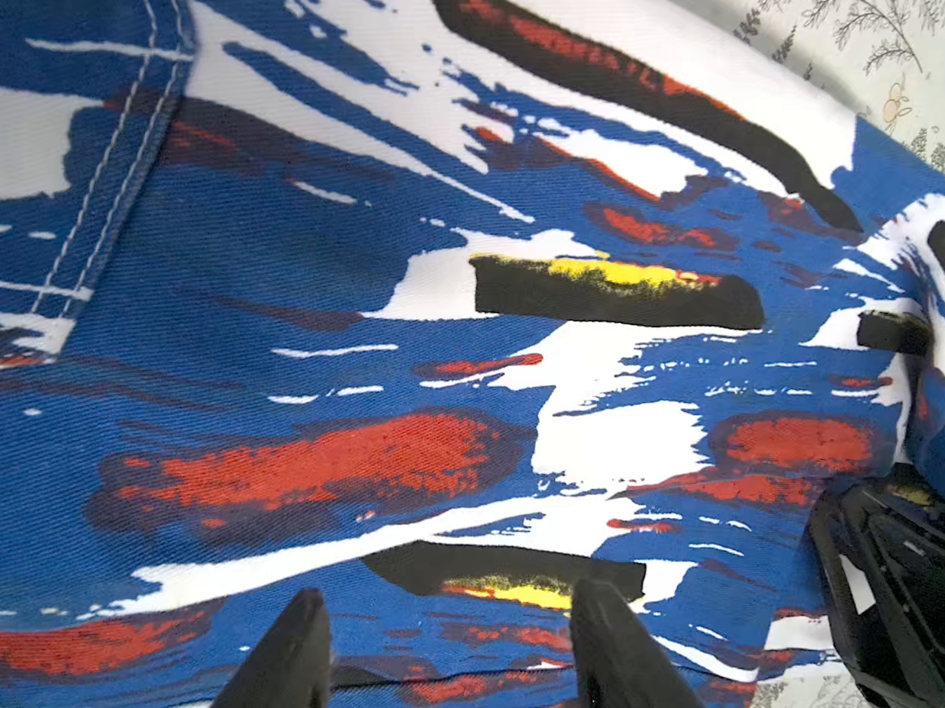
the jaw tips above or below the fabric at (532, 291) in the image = below
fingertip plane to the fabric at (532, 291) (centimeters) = 9.2
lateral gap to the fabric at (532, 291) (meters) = right by 0.029
